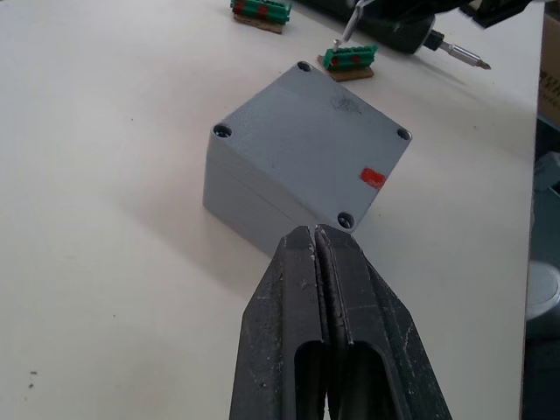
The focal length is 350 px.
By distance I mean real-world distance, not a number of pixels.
Tell me the distance between the point at (307, 304) and the point at (3, 151).
Answer:
180 mm
Can you tell how much farther the camera is from the point at (429, 89) than from the point at (307, 304)?
Answer:
237 mm
Does the camera see the lid located at (311, 123) at a greater distance than the point at (290, 18)? (yes/no)
Answer:
no
Give the depth of the point at (319, 130) relative to the camera.
Answer:
157 mm
From this vantage point, how far off is the point at (255, 133)?
Answer:
146 mm
Distance between the lid located at (311, 123) and the point at (319, 130) please
Answer:
5 mm
What's the depth to the point at (3, 151)?
Answer:
166 mm
the depth at the point at (511, 384)?
Answer:
177 mm
